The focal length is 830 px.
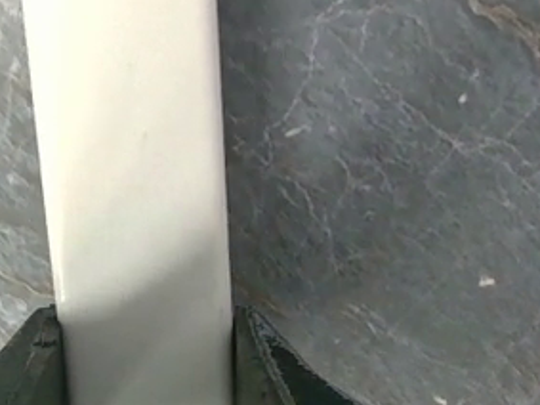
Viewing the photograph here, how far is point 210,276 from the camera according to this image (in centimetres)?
13.3

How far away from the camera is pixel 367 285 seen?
15.9 cm

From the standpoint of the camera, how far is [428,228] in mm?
155

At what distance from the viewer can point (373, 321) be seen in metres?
0.161

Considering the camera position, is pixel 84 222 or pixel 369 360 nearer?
pixel 84 222

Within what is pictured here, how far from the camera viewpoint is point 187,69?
0.406 ft

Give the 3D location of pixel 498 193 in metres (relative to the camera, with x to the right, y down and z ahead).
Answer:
(0.039, -0.001, 0.152)

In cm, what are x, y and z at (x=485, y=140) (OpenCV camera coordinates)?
(3.7, -1.1, 14.9)

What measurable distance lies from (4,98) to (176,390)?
64mm

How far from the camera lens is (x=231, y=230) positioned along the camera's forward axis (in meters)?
0.157

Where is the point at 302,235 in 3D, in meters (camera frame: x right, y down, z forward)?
(0.005, 0.006, 0.157)

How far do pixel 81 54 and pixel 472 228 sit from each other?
0.077 meters

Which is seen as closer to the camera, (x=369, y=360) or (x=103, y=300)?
(x=103, y=300)

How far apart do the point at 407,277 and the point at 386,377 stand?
0.069ft

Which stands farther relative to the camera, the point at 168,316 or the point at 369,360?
the point at 369,360

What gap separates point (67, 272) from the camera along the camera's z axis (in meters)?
0.131

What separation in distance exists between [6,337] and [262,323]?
6.4 cm

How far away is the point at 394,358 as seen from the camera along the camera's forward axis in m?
0.162

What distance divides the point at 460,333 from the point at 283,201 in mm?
42

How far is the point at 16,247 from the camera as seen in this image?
162 millimetres
